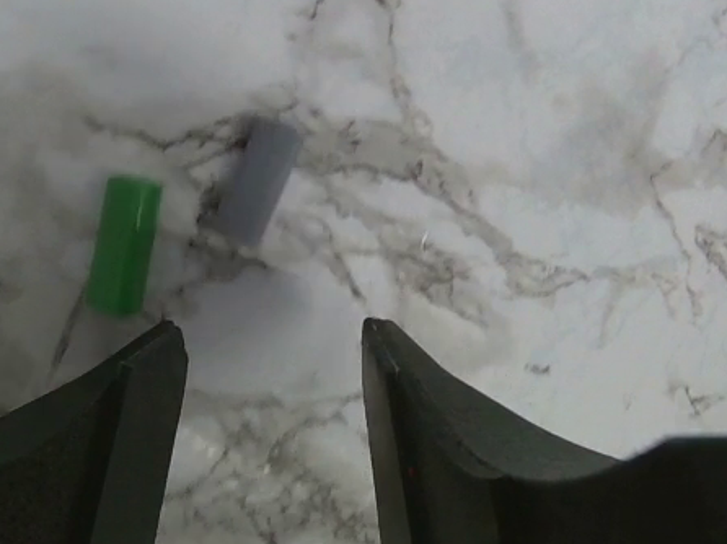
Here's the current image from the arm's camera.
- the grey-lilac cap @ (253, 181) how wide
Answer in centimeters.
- about 1.4 cm
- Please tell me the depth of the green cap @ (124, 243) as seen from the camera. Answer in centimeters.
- about 13.9 cm
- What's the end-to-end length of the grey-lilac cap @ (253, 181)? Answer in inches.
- about 1.2 in
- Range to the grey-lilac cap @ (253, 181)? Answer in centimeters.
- about 15.6 cm
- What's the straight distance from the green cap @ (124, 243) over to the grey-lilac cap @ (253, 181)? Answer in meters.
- about 0.035 m
